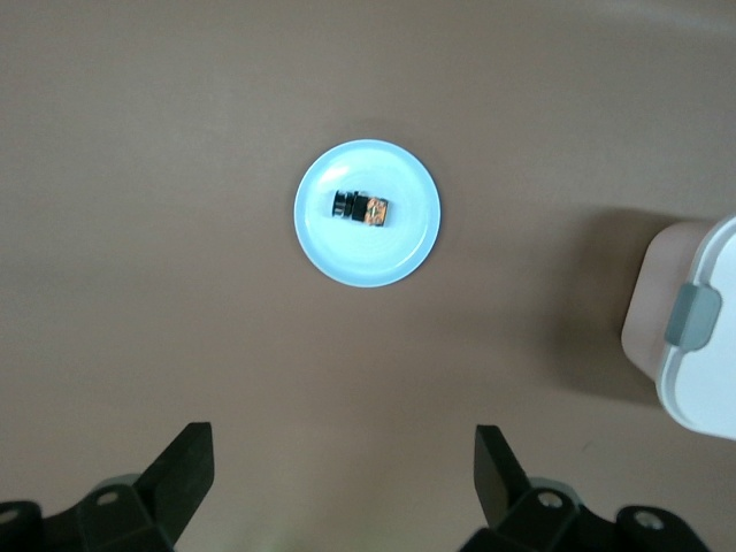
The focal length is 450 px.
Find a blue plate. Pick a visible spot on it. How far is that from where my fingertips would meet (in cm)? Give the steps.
Where the fingertips would meet: at (343, 449), depth ≈ 16.4 cm
Blue plate: at (361, 255), depth ≈ 59.1 cm
Ahead = object depth − fingertip depth = 59.1 − 16.4 = 42.7 cm
Right of the fingertips ≈ -0.3 cm
Down from the fingertips ≈ -9.5 cm
Total distance = √(ahead² + right² + down²) = √(42.7² + (-0.3)² + (-9.5)²) = 43.7 cm
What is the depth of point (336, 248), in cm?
59.0
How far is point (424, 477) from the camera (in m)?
0.652
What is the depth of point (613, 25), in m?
0.529
